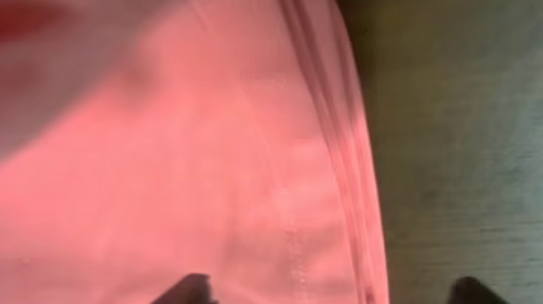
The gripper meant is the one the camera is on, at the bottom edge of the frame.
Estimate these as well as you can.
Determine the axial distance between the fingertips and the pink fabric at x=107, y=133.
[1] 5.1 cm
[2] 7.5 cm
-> 1
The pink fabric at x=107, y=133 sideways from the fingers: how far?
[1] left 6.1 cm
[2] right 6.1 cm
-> 1
